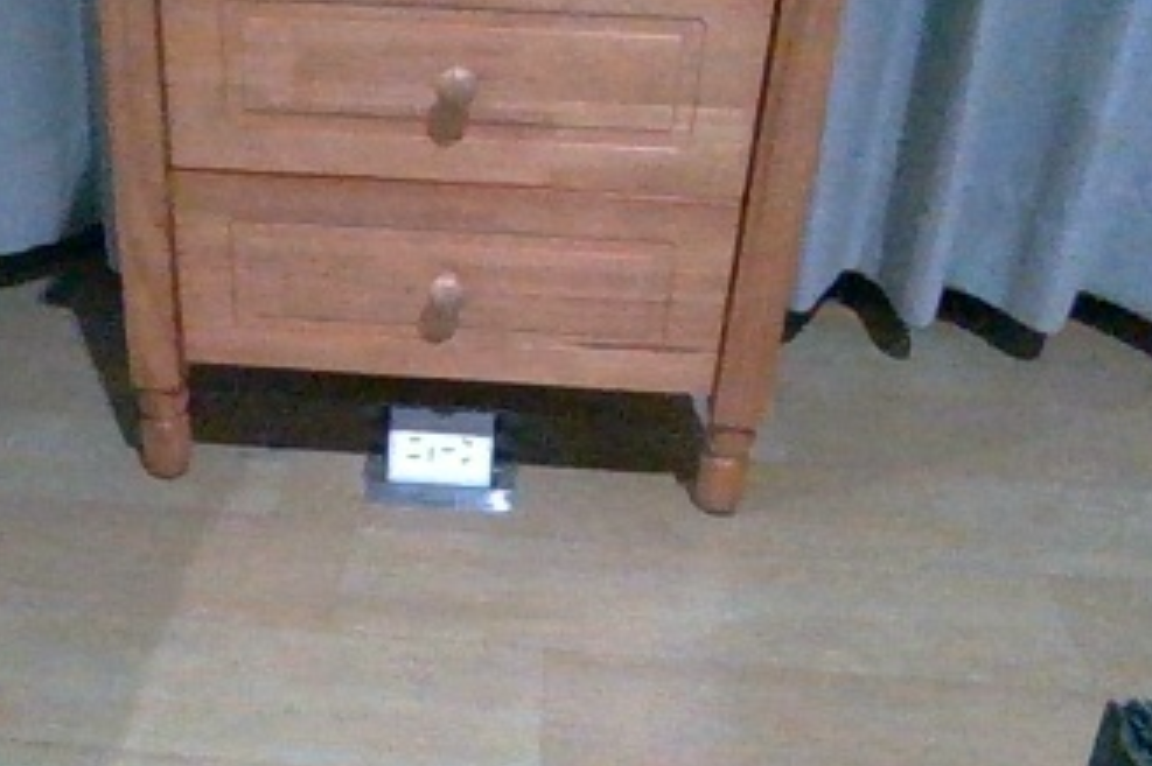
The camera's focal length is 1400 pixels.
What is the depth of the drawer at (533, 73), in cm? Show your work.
Real size ≈ 36.8 cm
Opposite edges: (167, 54), (762, 85)
Size in the image = √((762 - 167)² + (85 - 54)²) = 596 px
Depth = focal length · real size / size in the image = 1400 · 36.8 / 596 = 86.4 cm
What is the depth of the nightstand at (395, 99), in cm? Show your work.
Real size ≈ 44.5 cm
Opposite edges: (107, 80), (820, 129)
Size in the image = √((820 - 107)² + (129 - 80)²) = 715 px
Depth = focal length · real size / size in the image = 1400 · 44.5 / 715 = 87.1 cm
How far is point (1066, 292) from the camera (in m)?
1.189
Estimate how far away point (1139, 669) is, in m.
0.904
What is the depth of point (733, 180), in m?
0.875
